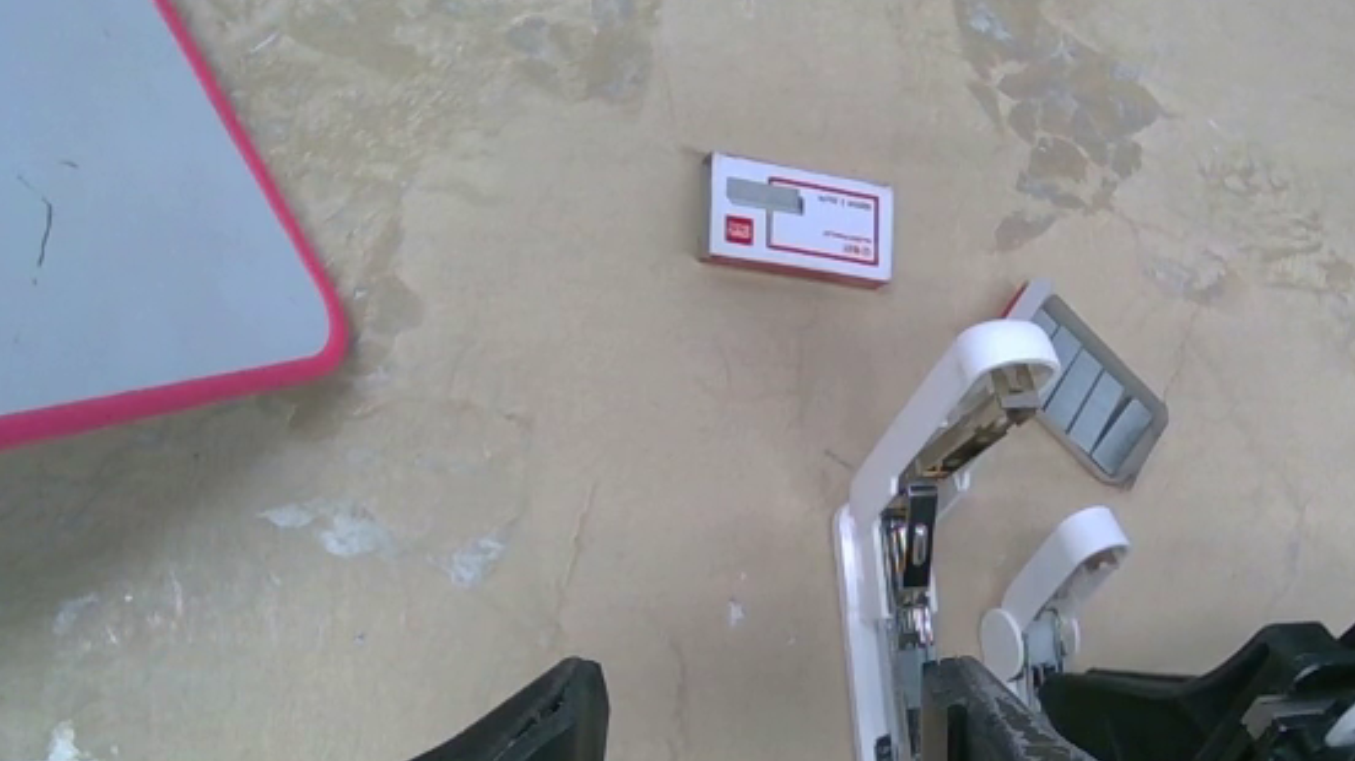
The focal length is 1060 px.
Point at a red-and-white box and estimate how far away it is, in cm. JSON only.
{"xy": [796, 222], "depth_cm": 37.1}
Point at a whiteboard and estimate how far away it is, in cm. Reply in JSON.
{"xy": [52, 278], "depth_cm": 22.6}
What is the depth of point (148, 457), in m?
0.299
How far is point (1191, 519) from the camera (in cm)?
44.5
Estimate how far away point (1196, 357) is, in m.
0.457
